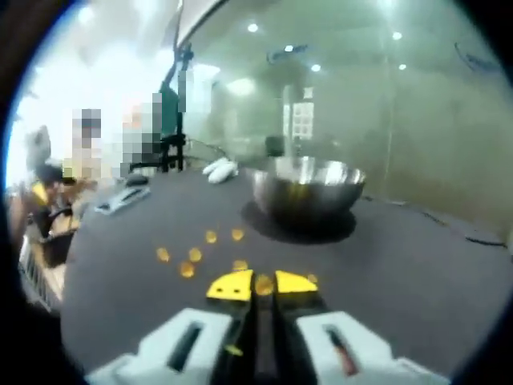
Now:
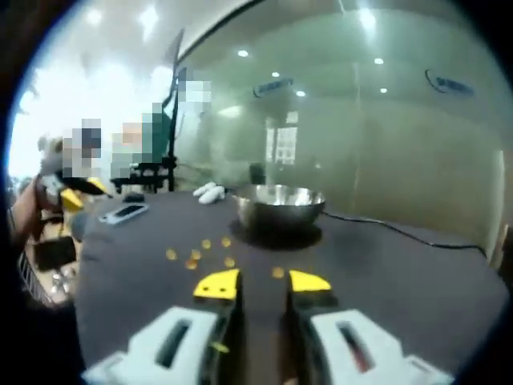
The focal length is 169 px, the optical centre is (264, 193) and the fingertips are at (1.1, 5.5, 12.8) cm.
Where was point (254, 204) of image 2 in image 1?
[274, 182]
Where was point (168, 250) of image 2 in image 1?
[160, 249]
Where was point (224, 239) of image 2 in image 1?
[236, 230]
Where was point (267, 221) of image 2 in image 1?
[290, 203]
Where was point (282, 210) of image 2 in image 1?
[309, 189]
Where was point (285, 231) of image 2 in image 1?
[311, 217]
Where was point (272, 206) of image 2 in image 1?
[296, 184]
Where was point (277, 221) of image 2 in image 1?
[302, 204]
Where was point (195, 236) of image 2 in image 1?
[200, 224]
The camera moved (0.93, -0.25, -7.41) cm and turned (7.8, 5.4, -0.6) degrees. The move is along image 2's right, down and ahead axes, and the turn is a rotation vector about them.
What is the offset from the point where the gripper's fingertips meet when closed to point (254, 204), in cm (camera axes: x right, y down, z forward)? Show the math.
Same point in image 1: (274, 182)
Lens distortion: small
Corrected for the turn = (274, 182) rotated by (-7.8, -5.4, 0.6) degrees = (258, 205)
Disparity in x = 258 - 254 = 4 px, too small to triangulate
Depth by eye ≈ 26.8 cm
Right of the camera = (x - centre x) · depth / focal length = (254 - 264) · 26.8 / 169 = -1.6 cm
Down from the camera = (y - centre y) · depth / focal length = (204 - 193) · 26.8 / 169 = 1.7 cm
From the fingertips = (right, down, depth) - fingertips = (-1.6, 1.7, 26.8) - (1.1, 5.5, 12.8) = (-2.7, -3.8, 14.0) cm
Between the fingers? no
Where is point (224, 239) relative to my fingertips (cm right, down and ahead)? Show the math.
Same point in image 1: (236, 230)
Lens distortion: too large to triangulate
Depth by eye ≈ 31.7 cm
Right of the camera ≈ -7.7 cm
Down from the camera ≈ 8.9 cm
From the fingertips = (right, down, depth) - fingertips = (-7.7, 8.9, 31.7) - (1.1, 5.5, 12.8) = (-8.8, 3.4, 18.9) cm
Between the fingers? no
